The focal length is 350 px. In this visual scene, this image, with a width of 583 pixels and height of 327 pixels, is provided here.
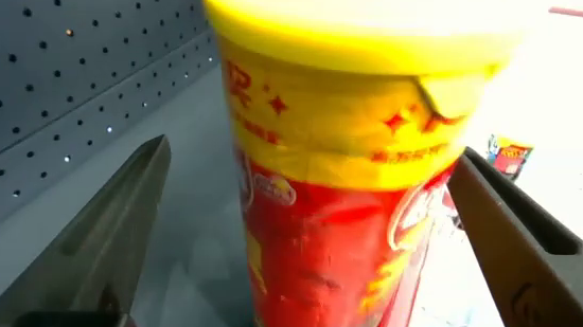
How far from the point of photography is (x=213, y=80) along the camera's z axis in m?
0.457

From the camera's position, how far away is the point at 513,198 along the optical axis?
9.6 cm

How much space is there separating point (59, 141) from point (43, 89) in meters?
0.048

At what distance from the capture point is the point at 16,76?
26.2 cm

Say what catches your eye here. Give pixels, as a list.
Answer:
- yellow lid (350, 32)

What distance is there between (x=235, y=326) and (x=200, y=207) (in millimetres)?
106

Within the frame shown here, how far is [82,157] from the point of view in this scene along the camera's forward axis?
326 millimetres

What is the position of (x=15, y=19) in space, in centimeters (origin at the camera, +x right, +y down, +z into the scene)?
(-20.9, -10.9, 25.2)

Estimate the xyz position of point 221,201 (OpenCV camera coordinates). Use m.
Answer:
(-0.060, 0.033, 0.292)

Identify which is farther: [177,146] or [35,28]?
[177,146]

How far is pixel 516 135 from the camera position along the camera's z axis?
0.550 m

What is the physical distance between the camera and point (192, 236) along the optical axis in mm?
264

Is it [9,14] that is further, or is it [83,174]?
[83,174]

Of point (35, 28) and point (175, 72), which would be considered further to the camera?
point (175, 72)

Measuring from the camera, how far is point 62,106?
29.8 cm

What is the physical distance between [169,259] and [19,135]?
6.55 inches

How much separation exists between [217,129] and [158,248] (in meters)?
0.154

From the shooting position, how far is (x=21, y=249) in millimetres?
256
